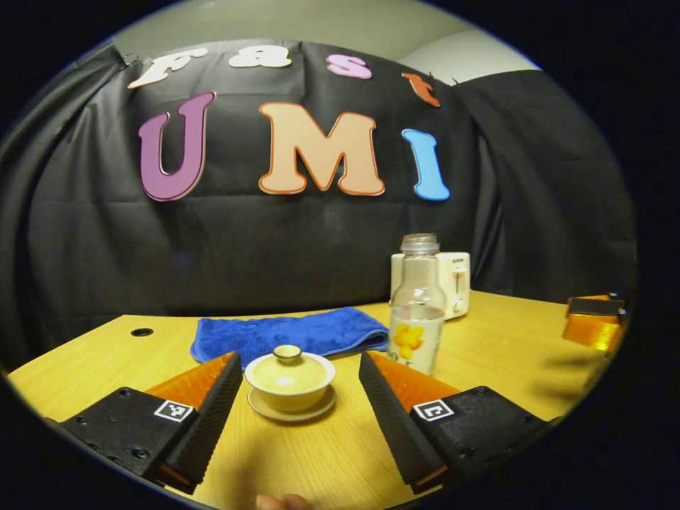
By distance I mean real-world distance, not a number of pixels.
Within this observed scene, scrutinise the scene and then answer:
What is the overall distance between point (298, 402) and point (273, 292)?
0.407 m

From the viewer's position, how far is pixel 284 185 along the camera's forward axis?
499 millimetres

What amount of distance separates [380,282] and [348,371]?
1.264 ft

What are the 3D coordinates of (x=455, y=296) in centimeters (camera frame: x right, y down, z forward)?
(24.3, 9.4, 42.3)

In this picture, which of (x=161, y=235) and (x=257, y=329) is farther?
(x=161, y=235)

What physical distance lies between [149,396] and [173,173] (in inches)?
21.42

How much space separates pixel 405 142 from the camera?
2.087ft

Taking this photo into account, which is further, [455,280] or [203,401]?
[455,280]

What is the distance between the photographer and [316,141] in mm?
518

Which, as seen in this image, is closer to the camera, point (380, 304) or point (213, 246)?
point (213, 246)

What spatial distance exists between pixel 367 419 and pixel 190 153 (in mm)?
595

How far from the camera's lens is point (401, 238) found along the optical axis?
63.6 centimetres

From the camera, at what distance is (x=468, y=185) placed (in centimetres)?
74.4

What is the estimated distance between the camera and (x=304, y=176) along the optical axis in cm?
51.6

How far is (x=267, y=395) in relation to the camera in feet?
0.488

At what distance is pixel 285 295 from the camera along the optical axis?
1.799ft

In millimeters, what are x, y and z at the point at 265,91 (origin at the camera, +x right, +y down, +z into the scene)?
(-182, -544, 469)

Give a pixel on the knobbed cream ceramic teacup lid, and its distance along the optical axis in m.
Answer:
(288, 363), 0.177 m
